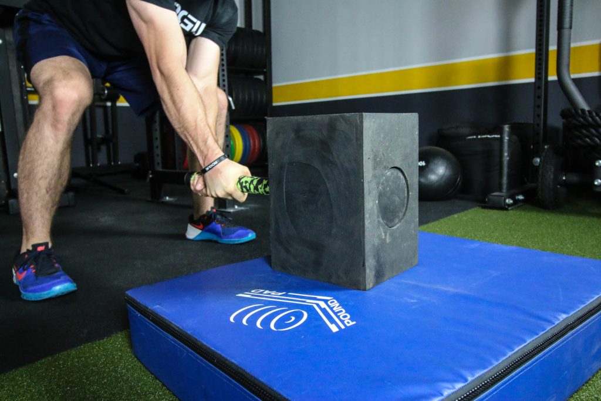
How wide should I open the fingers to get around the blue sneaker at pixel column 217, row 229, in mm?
roughly 102 millimetres
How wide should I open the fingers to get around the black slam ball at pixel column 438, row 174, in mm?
roughly 248 millimetres
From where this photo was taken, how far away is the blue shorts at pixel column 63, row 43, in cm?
roughly 182 centimetres
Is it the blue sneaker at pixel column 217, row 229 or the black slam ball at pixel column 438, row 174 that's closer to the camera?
the blue sneaker
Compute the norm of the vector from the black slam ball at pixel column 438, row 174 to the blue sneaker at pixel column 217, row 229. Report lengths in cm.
roughly 118 centimetres
